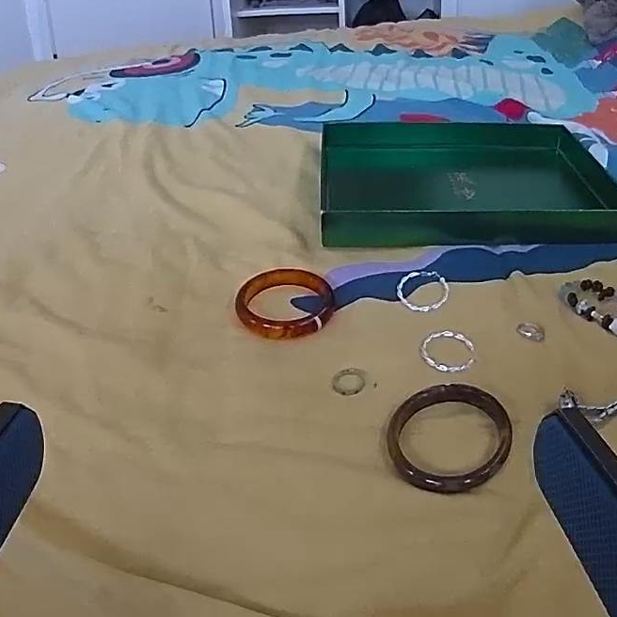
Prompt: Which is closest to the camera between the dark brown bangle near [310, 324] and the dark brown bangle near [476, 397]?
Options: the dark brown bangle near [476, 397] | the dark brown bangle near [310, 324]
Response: the dark brown bangle near [476, 397]

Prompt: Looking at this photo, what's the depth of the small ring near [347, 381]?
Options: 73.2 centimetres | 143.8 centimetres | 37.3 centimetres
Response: 37.3 centimetres

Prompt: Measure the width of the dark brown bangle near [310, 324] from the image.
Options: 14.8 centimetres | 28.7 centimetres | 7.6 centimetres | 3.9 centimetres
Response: 7.6 centimetres

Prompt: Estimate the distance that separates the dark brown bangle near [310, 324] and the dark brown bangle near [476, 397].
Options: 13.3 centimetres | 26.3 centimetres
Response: 13.3 centimetres

